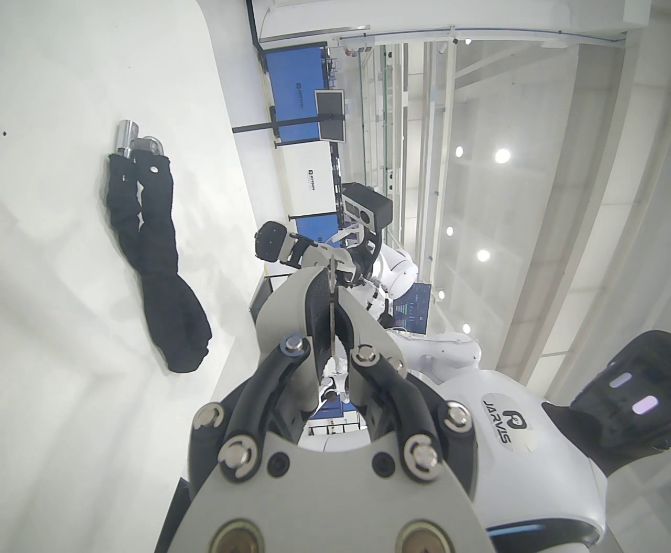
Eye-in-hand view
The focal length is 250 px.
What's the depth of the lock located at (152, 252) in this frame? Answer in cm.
25.2 cm
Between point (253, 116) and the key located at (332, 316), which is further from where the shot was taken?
point (253, 116)
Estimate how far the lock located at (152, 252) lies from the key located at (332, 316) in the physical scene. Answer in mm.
231 mm
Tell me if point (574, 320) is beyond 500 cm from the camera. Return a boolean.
false
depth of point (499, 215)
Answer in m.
3.892 m
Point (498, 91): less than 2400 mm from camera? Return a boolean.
false
